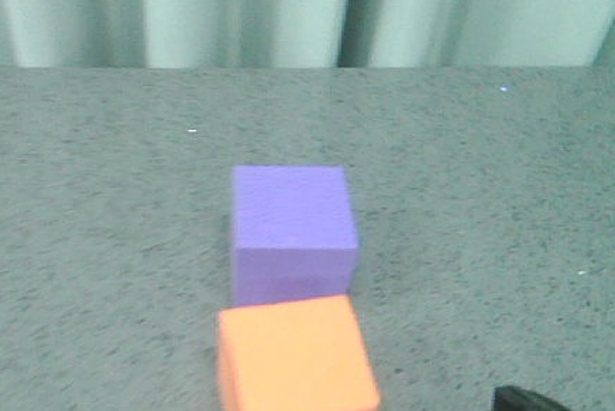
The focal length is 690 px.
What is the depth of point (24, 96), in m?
0.492
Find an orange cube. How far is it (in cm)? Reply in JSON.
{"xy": [301, 397], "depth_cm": 28.1}
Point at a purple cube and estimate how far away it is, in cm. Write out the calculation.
Pixel: (294, 223)
Edges: (234, 235), (356, 235)
Size in the image = 356 - 234 = 122 px
True size ≈ 6.0 cm
Distance from the camera = focal length × true size / size in the image = 690 × 6.0 / 122 = 33.9 cm
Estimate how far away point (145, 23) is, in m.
0.508
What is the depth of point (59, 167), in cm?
44.9
